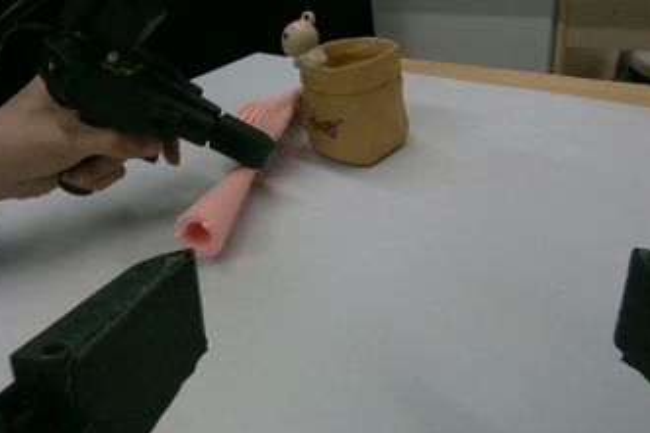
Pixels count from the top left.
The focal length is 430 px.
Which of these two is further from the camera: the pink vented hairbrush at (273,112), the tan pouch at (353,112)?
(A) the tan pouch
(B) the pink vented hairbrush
B

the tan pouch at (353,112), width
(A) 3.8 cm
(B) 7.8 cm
B

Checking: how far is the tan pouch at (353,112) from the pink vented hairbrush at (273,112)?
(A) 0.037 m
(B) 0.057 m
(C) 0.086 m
C

